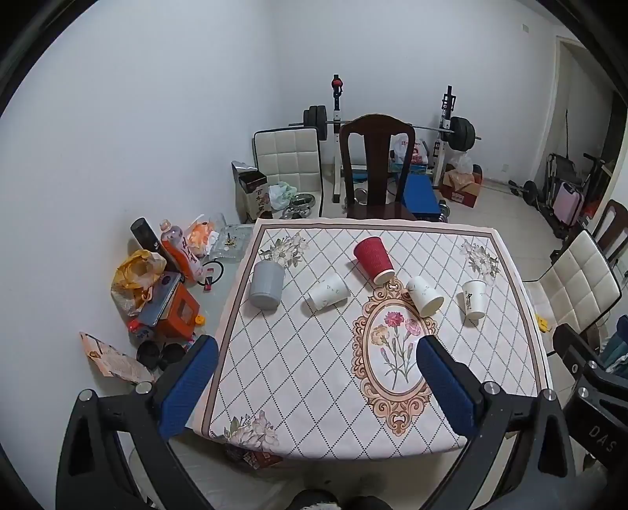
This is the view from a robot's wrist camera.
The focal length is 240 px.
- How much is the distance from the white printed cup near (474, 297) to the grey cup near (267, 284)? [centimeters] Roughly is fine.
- About 52 centimeters.
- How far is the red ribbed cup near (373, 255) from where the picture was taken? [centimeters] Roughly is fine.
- About 61 centimeters.
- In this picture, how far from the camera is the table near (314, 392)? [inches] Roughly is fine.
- About 18 inches.
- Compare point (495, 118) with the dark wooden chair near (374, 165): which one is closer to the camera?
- The dark wooden chair near (374, 165).
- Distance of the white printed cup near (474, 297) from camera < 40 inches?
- Yep.
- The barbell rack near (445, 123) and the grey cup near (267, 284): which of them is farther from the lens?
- The barbell rack.
